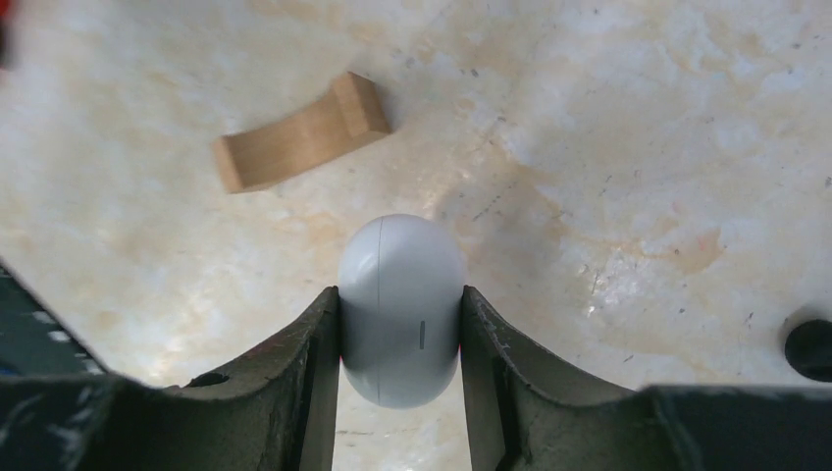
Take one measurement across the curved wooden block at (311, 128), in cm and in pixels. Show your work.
Actual size ≈ 7.7 cm
Edge pixels: (219, 168), (378, 99)
Apparent size = √((378 − 219)² + (168 − 99)²) = 173 px
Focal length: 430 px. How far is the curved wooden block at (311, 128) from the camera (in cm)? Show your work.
Depth = focal length × actual size / apparent size = 430 × 7.7 / 173 = 19.1 cm
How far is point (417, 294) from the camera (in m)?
0.124
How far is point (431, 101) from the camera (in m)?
0.181
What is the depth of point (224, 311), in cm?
23.5
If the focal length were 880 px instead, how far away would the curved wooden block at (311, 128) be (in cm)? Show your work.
Depth = focal length × actual size / apparent size = 880 × 7.7 / 173 = 39.2 cm
